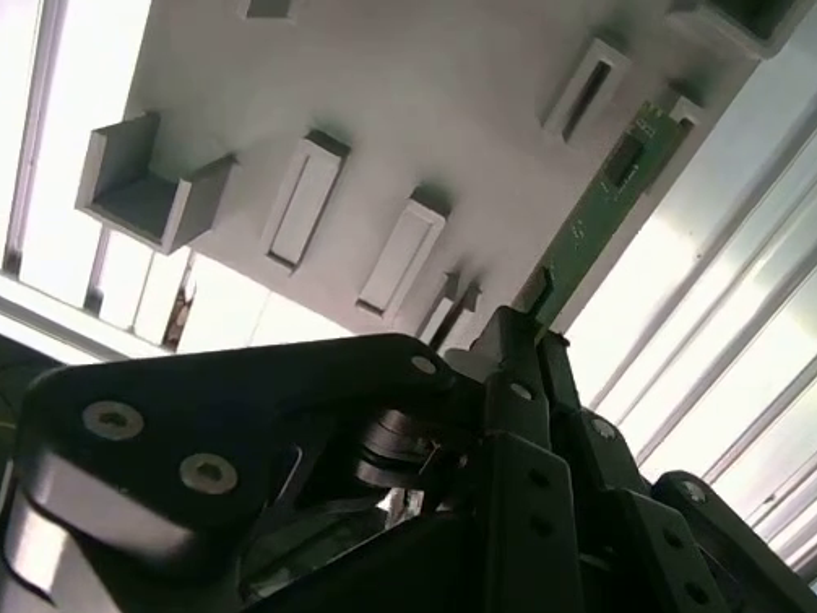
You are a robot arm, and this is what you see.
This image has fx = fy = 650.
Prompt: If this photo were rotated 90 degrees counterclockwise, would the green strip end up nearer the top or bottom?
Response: top

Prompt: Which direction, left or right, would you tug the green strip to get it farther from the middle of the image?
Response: right

